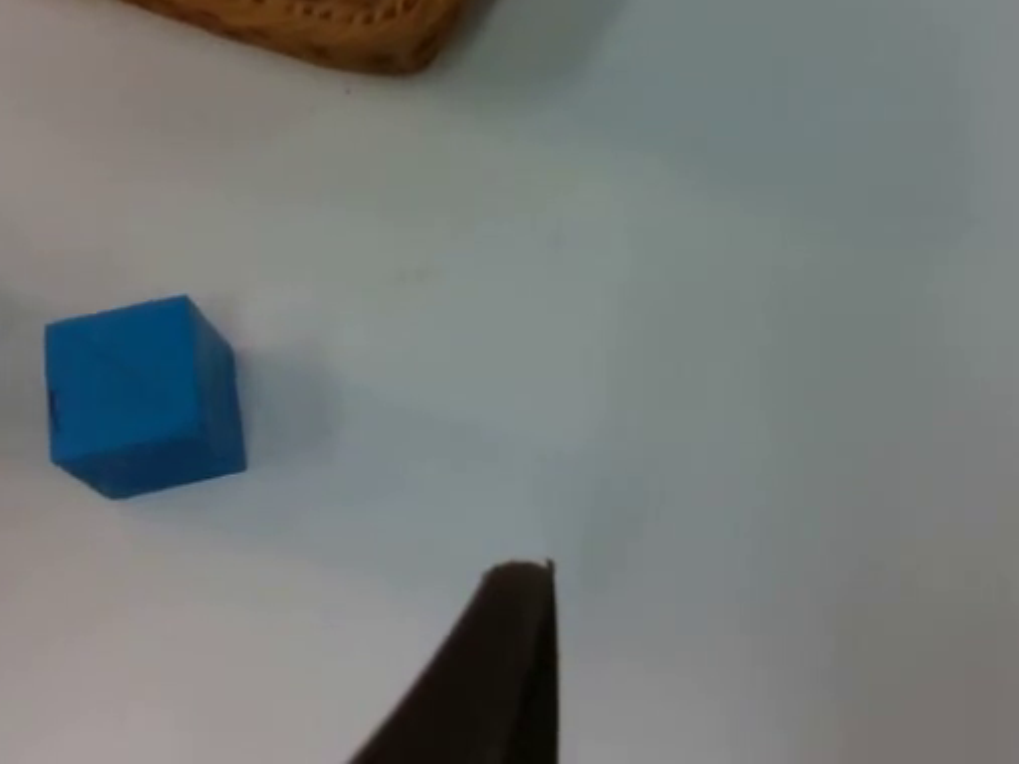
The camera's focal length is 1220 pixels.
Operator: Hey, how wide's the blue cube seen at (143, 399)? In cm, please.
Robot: 6.7 cm
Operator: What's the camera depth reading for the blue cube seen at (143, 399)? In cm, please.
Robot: 40.3 cm
